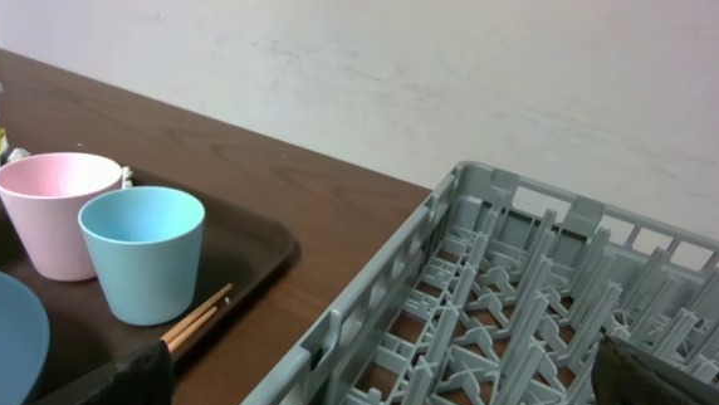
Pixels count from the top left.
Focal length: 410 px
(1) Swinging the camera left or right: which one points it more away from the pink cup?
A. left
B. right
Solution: B
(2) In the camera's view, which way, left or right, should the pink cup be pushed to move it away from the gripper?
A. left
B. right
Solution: A
